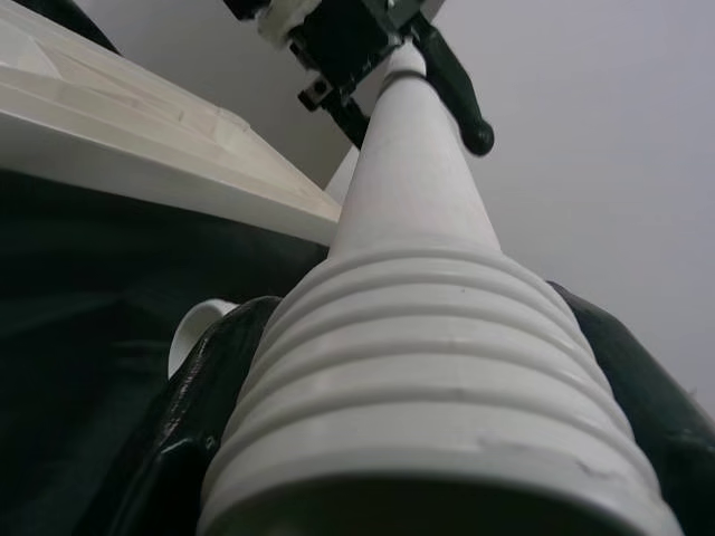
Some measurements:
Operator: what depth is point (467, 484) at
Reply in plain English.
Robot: Estimated at 0.048 m.
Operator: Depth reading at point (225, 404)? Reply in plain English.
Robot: The camera is 0.065 m from point (225, 404).
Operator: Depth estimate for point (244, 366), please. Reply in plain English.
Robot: Roughly 0.070 m.
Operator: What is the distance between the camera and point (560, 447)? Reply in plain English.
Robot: Roughly 0.052 m from the viewpoint.
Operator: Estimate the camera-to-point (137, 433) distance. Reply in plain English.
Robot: The depth is 0.062 m.
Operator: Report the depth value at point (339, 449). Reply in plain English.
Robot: The camera is 0.051 m from point (339, 449).
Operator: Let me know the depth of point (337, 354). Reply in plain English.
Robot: 0.061 m or so.
